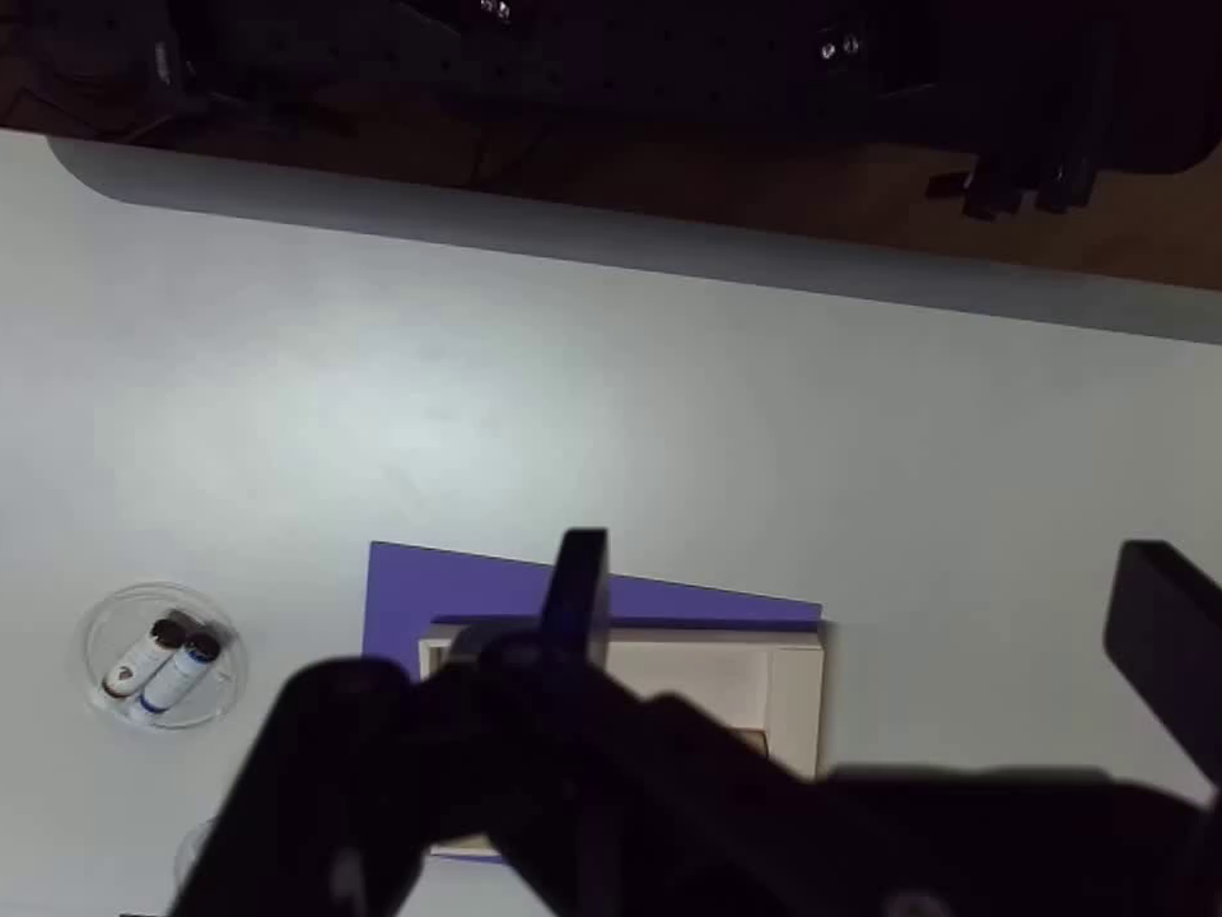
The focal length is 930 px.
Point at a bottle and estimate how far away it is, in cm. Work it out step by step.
Pixel: (161, 641)
Endpoints: (107, 695), (178, 623)
Apparent span = √((178 − 107)² + (695 − 623)²) = 101 px
Actual span ≈ 6.9 cm
Depth = focal length × actual span / apparent span = 930 × 6.9 / 101 = 63.5 cm
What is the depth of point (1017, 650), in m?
0.697
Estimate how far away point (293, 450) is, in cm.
64.2
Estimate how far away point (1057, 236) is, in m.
1.538
